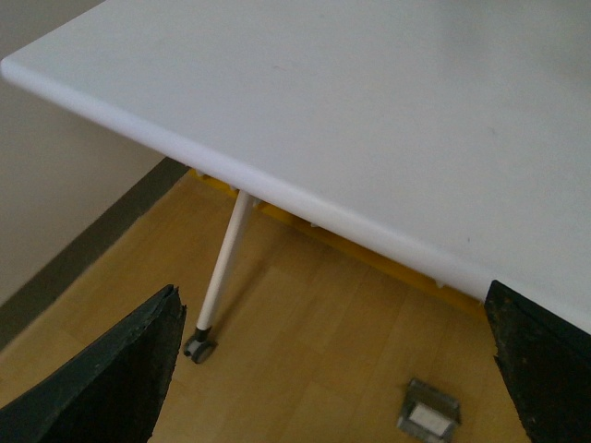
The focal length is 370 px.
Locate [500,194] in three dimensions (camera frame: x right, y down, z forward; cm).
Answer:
(13.5, -2.1, 24.1)

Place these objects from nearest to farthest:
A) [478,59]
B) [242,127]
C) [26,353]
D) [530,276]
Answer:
[530,276], [242,127], [478,59], [26,353]

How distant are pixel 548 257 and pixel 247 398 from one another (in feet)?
2.630

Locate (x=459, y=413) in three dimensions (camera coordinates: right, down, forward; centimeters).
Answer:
(37.4, 42.5, 83.3)

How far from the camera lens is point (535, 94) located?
30.4cm

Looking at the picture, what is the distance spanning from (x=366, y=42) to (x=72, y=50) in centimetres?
27.1

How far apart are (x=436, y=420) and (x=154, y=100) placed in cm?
88.8

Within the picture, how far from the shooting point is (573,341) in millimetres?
74

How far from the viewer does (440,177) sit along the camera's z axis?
9.84 inches

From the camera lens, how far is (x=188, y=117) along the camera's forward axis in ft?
0.915

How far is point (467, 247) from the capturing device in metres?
0.217

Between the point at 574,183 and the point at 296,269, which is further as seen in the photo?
the point at 296,269

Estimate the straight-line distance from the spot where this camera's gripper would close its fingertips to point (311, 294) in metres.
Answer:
0.936

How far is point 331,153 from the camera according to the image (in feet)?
0.868

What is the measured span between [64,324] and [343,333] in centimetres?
73.4

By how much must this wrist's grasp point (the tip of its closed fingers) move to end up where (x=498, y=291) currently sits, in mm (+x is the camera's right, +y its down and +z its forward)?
(42, -2, -8)

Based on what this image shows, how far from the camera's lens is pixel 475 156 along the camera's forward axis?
0.262 m

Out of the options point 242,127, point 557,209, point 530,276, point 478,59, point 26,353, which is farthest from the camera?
point 26,353

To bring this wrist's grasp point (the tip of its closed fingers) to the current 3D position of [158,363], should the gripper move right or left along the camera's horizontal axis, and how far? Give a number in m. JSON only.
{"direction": "left", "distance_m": 0.042}

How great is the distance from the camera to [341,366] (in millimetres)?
909

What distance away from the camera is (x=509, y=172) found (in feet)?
0.829

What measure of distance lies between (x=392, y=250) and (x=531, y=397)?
143 mm

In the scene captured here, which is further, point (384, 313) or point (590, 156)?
point (384, 313)

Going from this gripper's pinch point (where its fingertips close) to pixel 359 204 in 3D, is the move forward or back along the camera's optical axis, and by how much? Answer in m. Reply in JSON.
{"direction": "forward", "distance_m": 0.135}

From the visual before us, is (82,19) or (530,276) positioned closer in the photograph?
(530,276)

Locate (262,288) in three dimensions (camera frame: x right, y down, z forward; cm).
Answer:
(-9.1, 17.2, 103.0)

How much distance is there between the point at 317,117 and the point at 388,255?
127 mm
